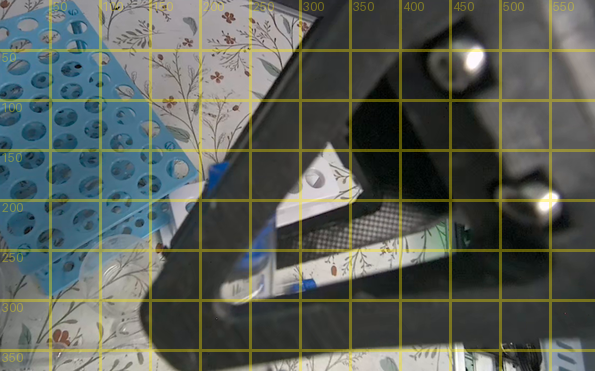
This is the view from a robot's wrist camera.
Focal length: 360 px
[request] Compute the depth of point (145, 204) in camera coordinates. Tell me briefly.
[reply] Maybe 23.8 centimetres.
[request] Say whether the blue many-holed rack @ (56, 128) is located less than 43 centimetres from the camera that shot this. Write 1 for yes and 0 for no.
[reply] 1
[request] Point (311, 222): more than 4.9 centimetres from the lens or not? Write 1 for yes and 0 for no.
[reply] 1
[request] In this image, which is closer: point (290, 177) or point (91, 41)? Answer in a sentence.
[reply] Point (290, 177) is closer to the camera.
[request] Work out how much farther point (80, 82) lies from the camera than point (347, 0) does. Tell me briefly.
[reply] Roughly 21.7 centimetres.
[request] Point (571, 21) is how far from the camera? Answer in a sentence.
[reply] I'd say 4.4 centimetres.
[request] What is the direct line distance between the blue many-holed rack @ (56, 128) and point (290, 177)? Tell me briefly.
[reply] Straight line: 25.9 centimetres.
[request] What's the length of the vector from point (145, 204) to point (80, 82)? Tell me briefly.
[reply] Straight line: 11.6 centimetres.
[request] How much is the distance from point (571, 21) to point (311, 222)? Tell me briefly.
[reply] 7.7 centimetres
